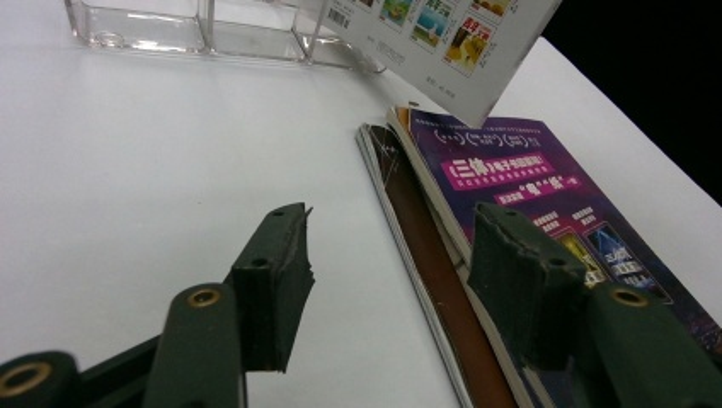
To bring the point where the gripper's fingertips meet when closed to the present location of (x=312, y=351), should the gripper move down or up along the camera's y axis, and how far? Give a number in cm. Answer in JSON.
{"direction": "down", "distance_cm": 6.0}

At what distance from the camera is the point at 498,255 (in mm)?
88

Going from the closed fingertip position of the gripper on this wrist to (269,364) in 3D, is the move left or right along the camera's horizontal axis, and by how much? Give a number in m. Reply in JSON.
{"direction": "left", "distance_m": 0.028}

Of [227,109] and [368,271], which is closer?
[368,271]

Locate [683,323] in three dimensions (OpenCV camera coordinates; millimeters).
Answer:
(219, 81, 248)

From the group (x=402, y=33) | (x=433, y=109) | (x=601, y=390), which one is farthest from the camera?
(x=433, y=109)

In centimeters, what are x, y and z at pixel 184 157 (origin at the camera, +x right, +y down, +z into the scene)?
(-10.1, -2.7, 21.2)

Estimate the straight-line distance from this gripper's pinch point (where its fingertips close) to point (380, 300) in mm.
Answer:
97

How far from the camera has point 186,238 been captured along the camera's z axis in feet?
0.598

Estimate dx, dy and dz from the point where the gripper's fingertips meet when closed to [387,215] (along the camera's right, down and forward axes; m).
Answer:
(0.008, -0.001, 0.123)

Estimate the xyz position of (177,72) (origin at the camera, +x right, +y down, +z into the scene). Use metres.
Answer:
(-0.126, -0.092, 0.254)

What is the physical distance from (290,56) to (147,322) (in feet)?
0.767

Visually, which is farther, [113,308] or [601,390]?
[113,308]

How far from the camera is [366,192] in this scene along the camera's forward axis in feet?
0.813

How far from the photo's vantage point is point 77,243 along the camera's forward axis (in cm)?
16.2

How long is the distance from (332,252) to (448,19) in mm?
188

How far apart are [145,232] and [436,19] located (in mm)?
238

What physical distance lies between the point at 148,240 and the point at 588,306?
178mm

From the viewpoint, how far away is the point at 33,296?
14.4 cm

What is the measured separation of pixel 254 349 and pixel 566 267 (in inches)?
2.50

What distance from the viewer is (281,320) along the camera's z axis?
7.6 cm

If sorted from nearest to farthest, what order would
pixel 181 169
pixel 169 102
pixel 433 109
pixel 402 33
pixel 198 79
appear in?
1. pixel 181 169
2. pixel 169 102
3. pixel 198 79
4. pixel 402 33
5. pixel 433 109

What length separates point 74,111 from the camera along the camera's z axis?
0.204m

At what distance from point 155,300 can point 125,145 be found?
95mm

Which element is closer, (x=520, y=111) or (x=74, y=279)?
(x=74, y=279)

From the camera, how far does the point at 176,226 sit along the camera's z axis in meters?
0.184

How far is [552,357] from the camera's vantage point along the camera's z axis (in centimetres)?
7.5
